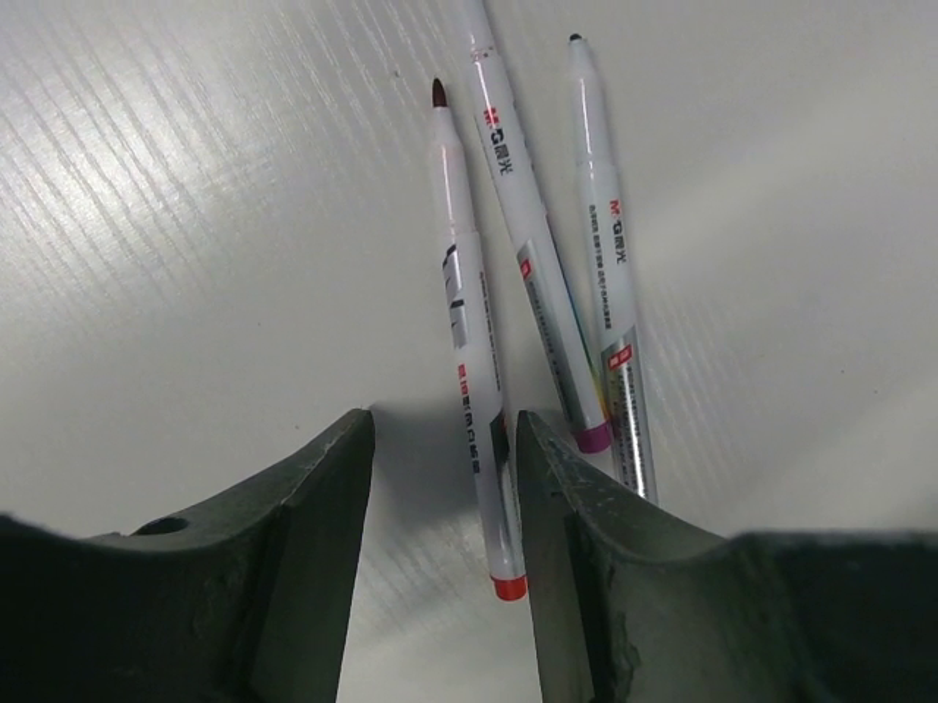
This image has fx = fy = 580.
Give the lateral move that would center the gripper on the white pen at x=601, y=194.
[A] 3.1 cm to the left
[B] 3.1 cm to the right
[B] 3.1 cm to the right
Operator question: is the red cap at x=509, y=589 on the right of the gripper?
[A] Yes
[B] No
[A] Yes
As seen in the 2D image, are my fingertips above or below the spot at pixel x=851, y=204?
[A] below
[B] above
[A] below
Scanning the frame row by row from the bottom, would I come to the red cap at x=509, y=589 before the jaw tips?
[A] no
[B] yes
[B] yes
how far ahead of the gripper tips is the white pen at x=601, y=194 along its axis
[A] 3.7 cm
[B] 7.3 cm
[A] 3.7 cm
